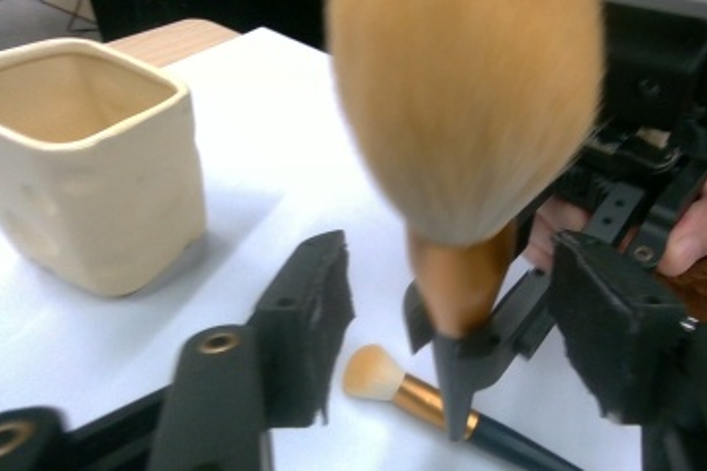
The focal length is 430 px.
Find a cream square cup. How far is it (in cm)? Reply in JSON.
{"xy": [101, 209], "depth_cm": 19.6}
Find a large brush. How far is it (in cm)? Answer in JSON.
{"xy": [378, 381], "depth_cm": 22.8}
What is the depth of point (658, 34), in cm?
14.0
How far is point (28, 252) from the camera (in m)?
0.231
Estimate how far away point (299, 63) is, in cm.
49.6
